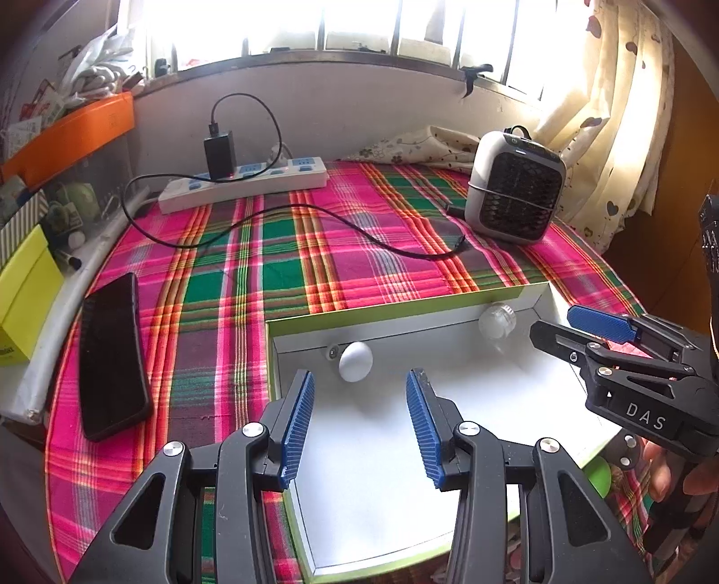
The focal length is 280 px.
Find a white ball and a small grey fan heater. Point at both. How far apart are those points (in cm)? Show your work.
White ball: pixel (355, 361), depth ≈ 16.1 cm
Small grey fan heater: pixel (514, 189), depth ≈ 25.7 cm
Offset across the image ≈ 24.1 cm
Depth offset = 25.7 - 16.1 = 9.6 cm
Total distance = √(offset across the image² + depth offset²) = √(24.1² + 9.6²) = 25.9 cm
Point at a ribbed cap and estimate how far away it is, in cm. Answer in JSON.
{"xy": [496, 318], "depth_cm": 18.7}
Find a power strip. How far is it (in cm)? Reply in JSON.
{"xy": [242, 184], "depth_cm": 32.7}
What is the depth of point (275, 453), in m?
0.070
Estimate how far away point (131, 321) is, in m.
0.173
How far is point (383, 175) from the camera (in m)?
0.421
